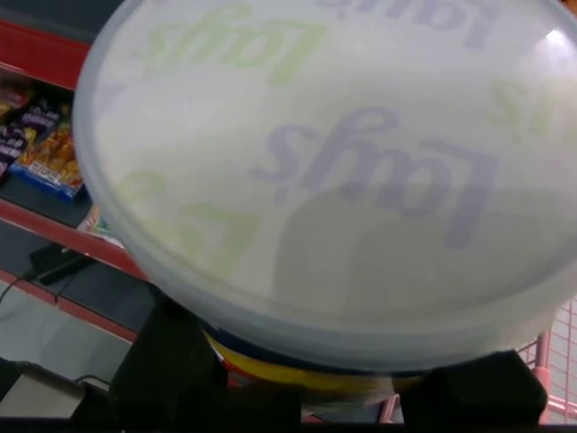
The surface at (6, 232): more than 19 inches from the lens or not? Yes
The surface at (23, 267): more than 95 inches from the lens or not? No
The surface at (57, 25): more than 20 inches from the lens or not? No
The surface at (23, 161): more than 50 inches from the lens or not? No
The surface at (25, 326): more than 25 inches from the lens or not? Yes
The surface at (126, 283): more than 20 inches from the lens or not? Yes
